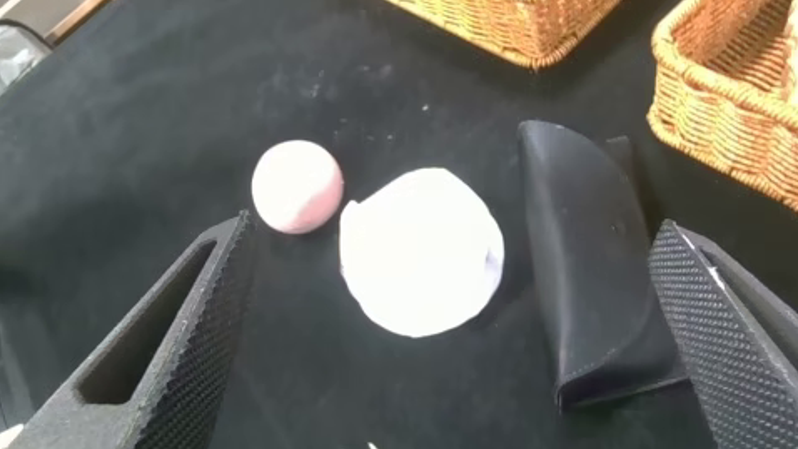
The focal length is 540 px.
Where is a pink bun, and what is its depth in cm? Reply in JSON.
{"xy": [296, 186], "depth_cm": 38.4}
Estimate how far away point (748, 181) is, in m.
0.315
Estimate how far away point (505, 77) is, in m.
0.422
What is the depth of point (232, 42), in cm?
56.8
